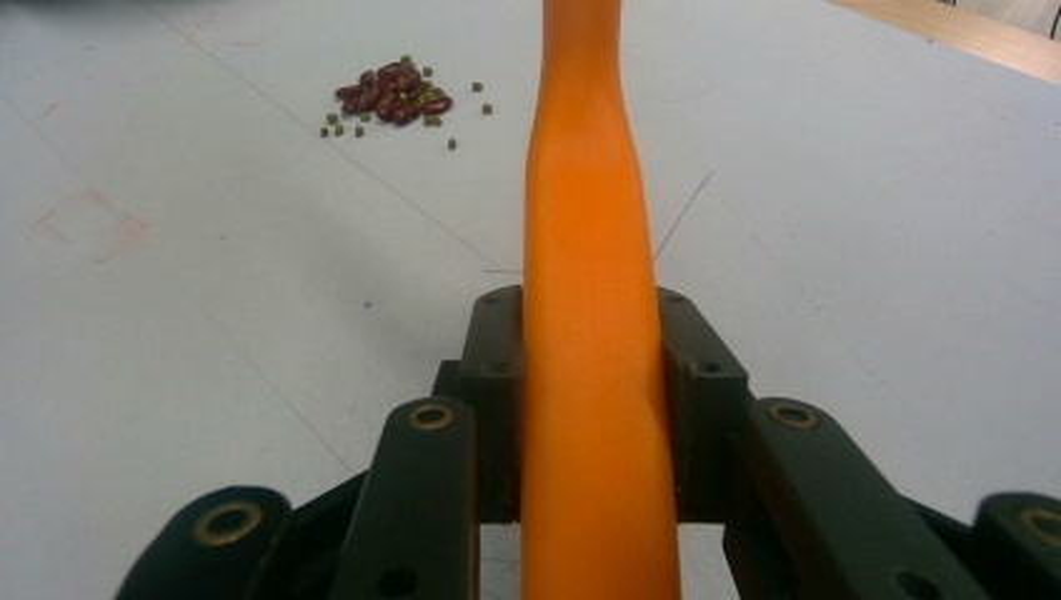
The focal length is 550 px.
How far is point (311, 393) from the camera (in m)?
0.192
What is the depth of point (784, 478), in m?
0.060
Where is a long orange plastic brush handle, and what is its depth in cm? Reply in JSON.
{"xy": [599, 481], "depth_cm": 7.6}
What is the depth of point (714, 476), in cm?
7.8
